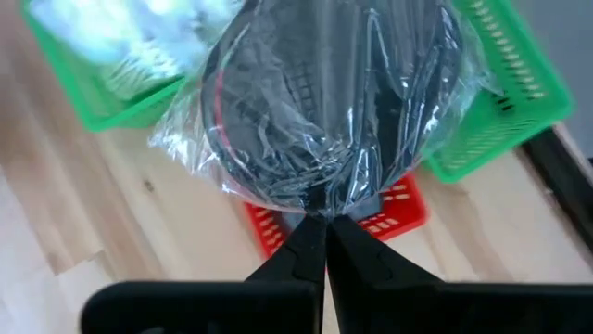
* **depth to the spot at (92, 62) (m):** 0.209
* **depth to the spot at (224, 154) (m):** 0.095
* **deeper of the spot at (24, 112) and the spot at (55, 25):** spot at (24, 112)
* **est. distance the spot at (55, 25) to the spot at (435, 155) (m):** 0.277
* **estimated 3D distance, the spot at (224, 154) to the spot at (24, 112) (m):** 0.277
